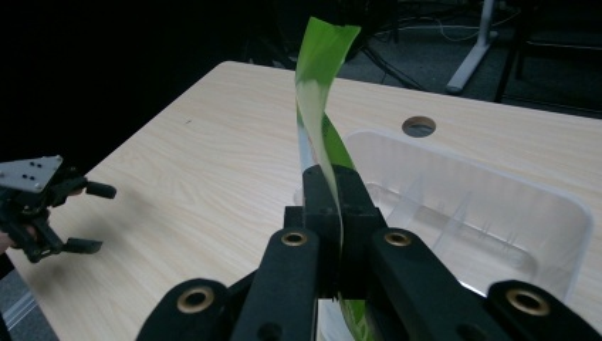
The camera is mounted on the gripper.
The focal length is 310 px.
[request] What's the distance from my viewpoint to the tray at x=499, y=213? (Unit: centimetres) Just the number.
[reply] 31.1
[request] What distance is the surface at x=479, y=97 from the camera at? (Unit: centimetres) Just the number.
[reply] 138.0
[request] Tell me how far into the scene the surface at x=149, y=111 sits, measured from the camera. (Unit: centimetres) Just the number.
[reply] 128.9
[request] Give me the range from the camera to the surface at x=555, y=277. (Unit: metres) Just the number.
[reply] 0.249
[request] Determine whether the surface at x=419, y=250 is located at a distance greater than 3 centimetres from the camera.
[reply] Yes.
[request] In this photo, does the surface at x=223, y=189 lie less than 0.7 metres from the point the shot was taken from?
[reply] Yes.
